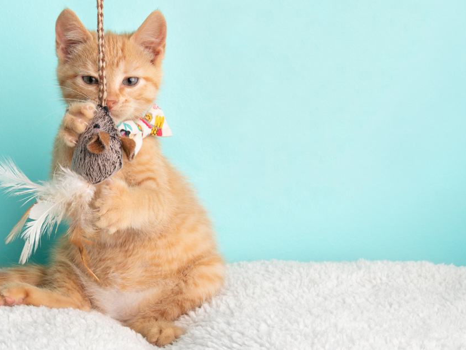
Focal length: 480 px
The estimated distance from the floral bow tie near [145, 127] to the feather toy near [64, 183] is 9.1 cm.
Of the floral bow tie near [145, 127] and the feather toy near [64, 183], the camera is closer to the feather toy.
